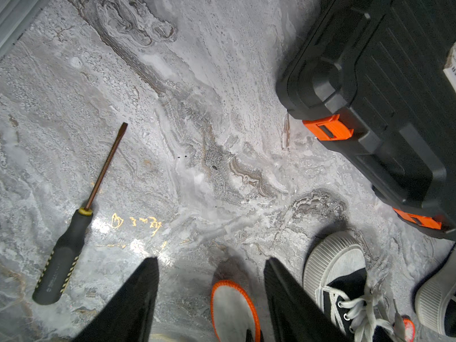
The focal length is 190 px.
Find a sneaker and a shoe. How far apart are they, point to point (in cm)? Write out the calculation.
Sneaker: at (234, 305), depth ≈ 25.8 cm
Shoe: at (352, 305), depth ≈ 26.7 cm
Offset across the image ≈ 16.6 cm
Depth offset = 26.7 - 25.8 = 0.9 cm
Straight-line distance = √(offset across the image² + depth offset²) = √(16.6² + 0.9²) = 16.6 cm
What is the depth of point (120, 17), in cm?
20.7
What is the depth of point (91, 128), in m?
0.21
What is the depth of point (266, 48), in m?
0.25
